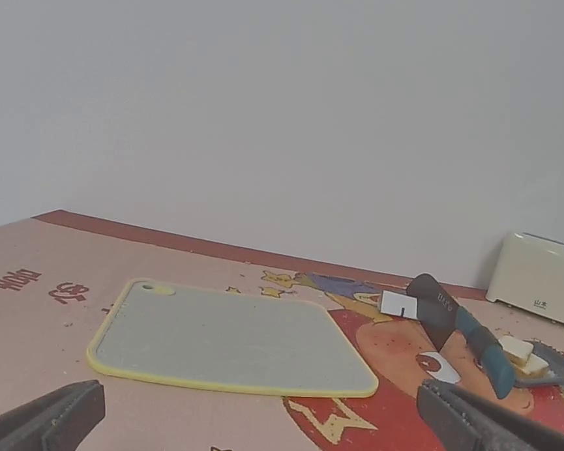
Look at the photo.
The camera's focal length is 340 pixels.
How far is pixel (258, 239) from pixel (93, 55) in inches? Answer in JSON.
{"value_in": 20.5}

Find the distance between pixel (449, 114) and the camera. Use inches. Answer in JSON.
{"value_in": 26.8}

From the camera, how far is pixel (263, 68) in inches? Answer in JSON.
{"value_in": 25.0}

